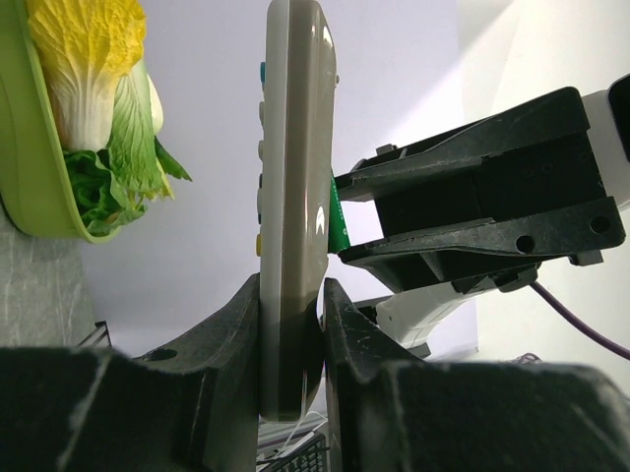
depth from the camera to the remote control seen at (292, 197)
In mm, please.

109 millimetres

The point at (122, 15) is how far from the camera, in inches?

15.6 inches

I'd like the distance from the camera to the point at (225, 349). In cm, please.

7.9 centimetres

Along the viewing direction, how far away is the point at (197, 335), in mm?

87 millimetres

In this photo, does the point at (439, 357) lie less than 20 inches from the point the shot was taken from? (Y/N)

N

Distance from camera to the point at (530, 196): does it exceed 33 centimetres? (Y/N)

N

